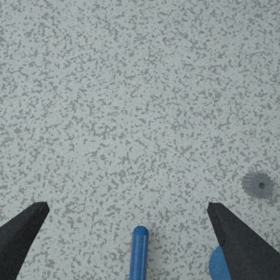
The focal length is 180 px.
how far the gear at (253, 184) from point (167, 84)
around 14.5 cm
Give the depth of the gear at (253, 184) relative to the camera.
around 18.8 cm
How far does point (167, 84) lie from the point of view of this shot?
around 21.2 cm
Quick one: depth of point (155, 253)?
around 18.7 cm
